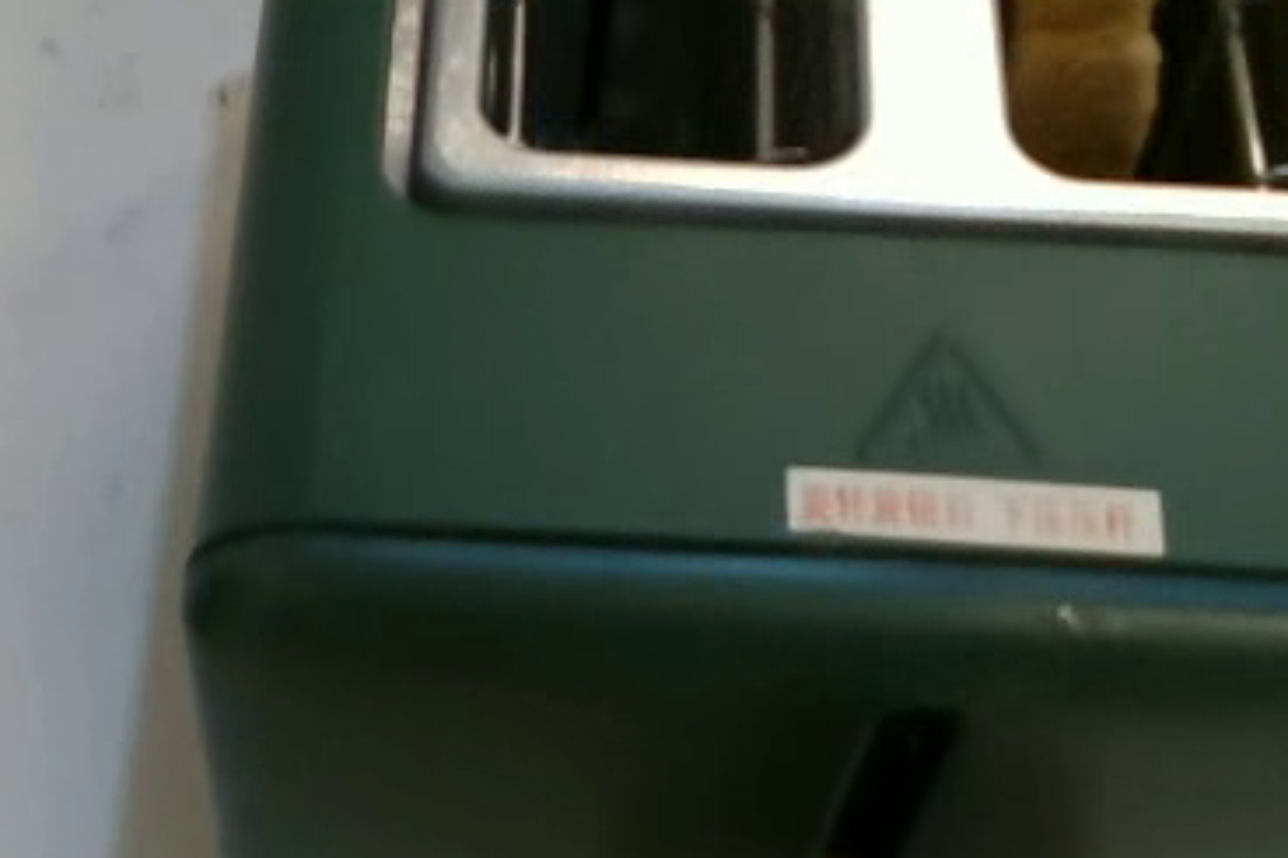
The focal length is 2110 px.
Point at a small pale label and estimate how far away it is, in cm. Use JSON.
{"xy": [827, 502], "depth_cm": 17.0}
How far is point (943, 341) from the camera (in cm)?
17.7
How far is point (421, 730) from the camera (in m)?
0.181
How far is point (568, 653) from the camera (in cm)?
16.9
